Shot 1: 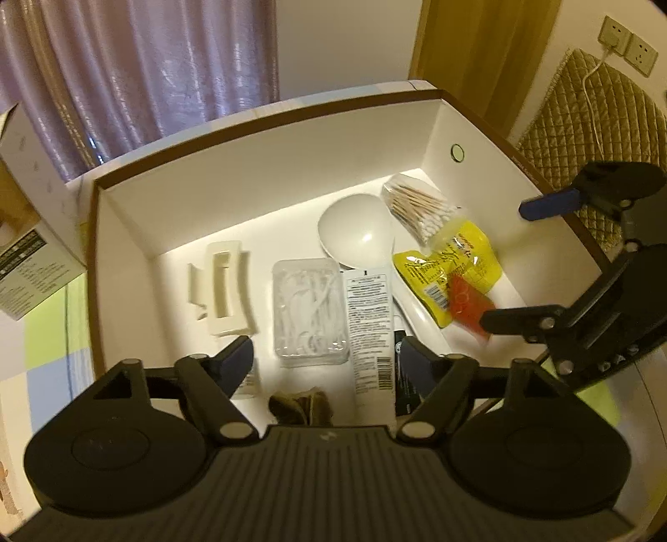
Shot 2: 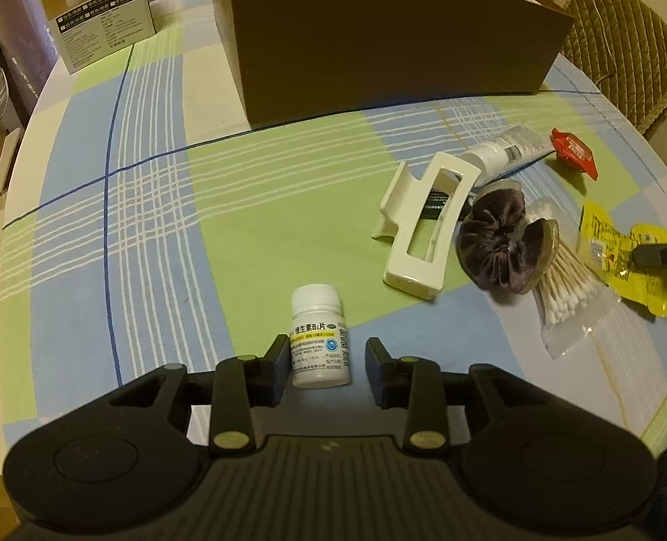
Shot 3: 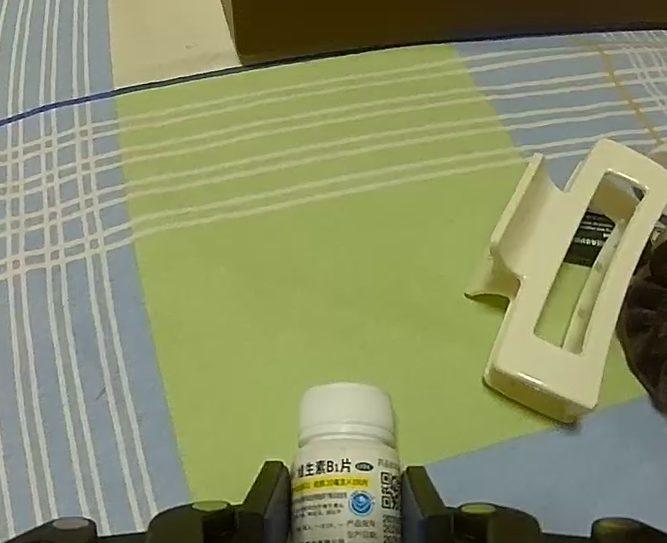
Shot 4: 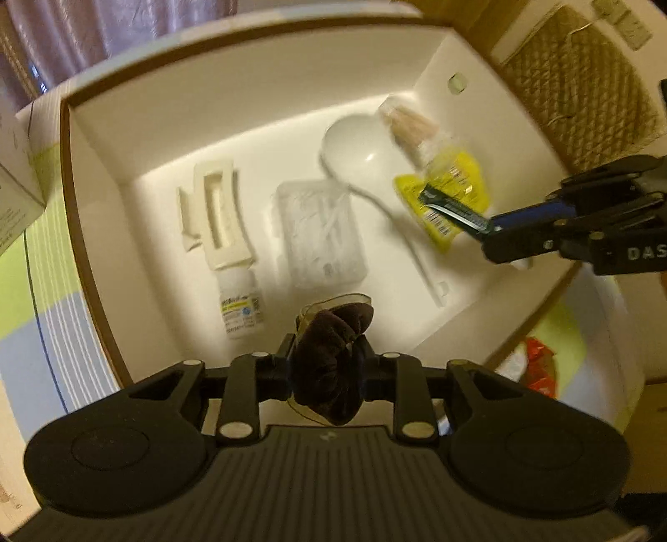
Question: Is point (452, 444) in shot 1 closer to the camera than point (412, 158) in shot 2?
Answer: Yes.

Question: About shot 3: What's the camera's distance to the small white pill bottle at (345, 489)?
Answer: 12.6 cm.

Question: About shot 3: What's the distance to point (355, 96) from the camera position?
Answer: 24.1 cm.

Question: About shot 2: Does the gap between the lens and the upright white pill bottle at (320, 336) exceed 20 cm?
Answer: No.

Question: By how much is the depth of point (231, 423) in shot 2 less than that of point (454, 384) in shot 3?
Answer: 11.7 cm.

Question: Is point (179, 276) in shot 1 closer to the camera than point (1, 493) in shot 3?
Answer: No.

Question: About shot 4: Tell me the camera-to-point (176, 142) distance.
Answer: 20.9 cm.

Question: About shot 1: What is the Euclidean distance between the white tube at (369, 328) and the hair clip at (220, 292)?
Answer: 12.5 cm.

